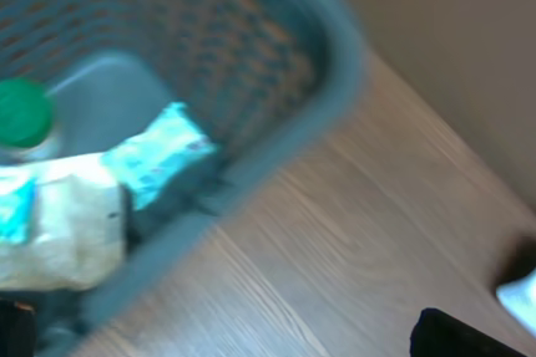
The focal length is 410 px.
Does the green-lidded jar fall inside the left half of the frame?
yes
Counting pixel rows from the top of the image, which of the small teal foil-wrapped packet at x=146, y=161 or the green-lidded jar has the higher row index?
the small teal foil-wrapped packet
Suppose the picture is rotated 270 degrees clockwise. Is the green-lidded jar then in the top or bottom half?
bottom
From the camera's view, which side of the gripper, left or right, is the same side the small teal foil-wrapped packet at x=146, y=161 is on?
left
